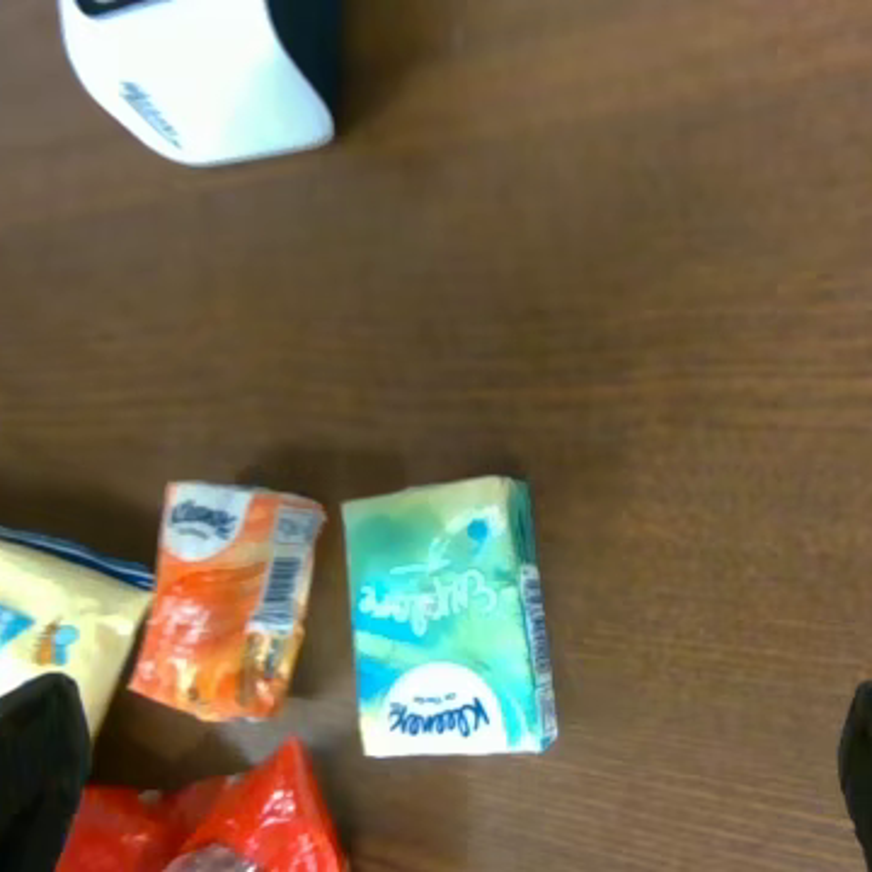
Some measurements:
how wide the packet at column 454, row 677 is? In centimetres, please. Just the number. 5.3
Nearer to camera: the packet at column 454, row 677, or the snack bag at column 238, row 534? packet
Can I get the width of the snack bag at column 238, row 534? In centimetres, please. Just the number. 4.6
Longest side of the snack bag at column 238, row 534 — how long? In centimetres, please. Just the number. 7.2
